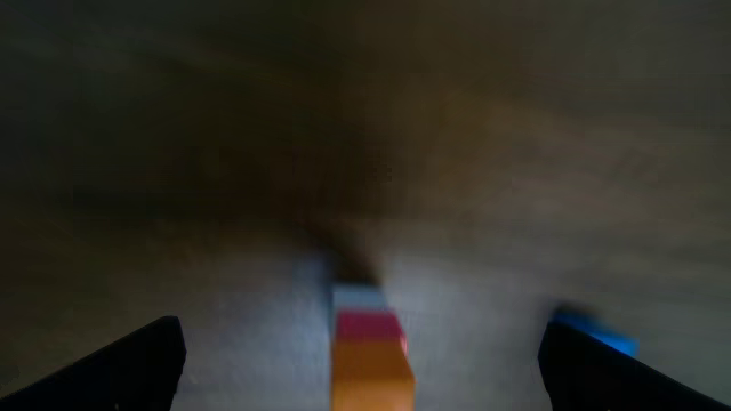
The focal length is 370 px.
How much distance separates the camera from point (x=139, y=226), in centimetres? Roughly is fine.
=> 17 centimetres
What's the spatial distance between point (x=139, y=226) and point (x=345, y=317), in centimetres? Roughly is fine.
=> 11 centimetres
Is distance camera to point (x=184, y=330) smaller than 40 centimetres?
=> yes
